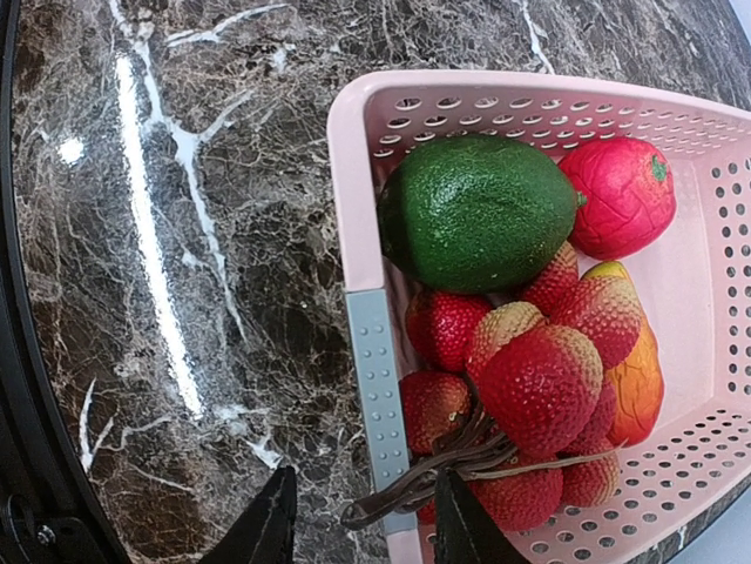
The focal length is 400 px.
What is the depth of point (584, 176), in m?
0.164
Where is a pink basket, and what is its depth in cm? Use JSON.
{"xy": [692, 276], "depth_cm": 22.5}
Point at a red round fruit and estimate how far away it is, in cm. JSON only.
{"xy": [624, 176], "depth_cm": 14.9}
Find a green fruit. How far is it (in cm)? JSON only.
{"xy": [478, 208], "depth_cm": 13.5}
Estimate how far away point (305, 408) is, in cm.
19.0
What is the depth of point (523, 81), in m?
0.118
